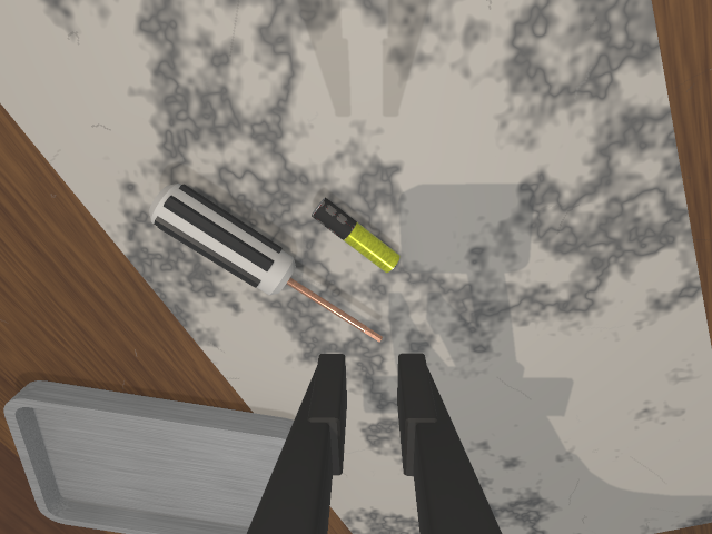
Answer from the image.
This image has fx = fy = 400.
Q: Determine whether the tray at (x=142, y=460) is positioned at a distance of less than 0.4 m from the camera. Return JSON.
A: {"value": true}
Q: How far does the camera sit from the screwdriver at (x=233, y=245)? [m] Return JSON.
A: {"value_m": 0.173}
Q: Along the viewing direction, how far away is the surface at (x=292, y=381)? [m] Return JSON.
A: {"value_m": 0.233}
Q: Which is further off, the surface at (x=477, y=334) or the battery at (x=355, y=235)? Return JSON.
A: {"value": "surface at (x=477, y=334)"}
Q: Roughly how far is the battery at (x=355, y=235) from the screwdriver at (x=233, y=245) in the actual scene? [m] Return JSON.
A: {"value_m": 0.053}
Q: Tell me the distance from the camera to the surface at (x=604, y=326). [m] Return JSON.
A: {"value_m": 0.203}
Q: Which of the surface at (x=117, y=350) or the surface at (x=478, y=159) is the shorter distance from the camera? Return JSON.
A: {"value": "surface at (x=478, y=159)"}
